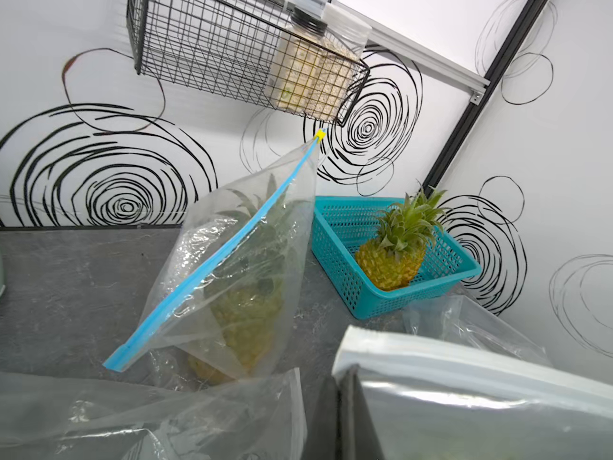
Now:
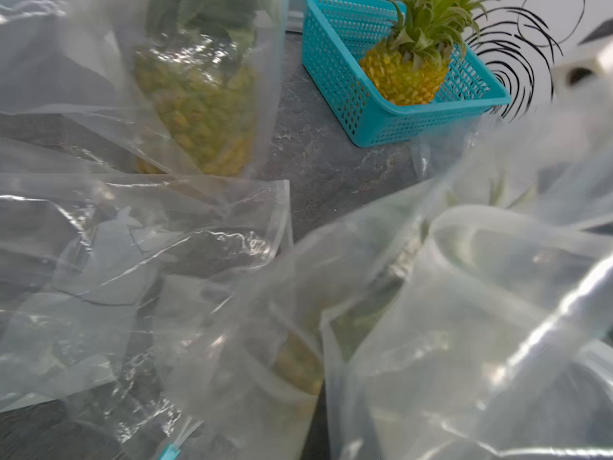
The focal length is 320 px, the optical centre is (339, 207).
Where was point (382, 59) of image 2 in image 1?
[372, 254]
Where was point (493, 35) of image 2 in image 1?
[460, 214]
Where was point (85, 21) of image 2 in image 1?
[206, 303]
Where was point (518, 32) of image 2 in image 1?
[479, 212]
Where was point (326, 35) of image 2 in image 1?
[330, 238]
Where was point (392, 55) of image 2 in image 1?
[379, 252]
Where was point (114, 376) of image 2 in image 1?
out of view
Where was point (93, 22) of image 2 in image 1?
[209, 302]
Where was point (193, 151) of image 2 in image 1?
[237, 349]
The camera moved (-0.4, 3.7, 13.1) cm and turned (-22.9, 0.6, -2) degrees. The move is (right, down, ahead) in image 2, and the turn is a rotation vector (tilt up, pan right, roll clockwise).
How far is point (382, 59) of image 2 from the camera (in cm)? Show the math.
Same point in image 1: (372, 254)
Lens distortion: small, but non-square pixels can throw off triangulation
Estimated depth ~ 41.9 cm
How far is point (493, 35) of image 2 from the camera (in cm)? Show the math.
Same point in image 1: (460, 214)
Lens distortion: small, but non-square pixels can throw off triangulation
Estimated depth ~ 72.2 cm
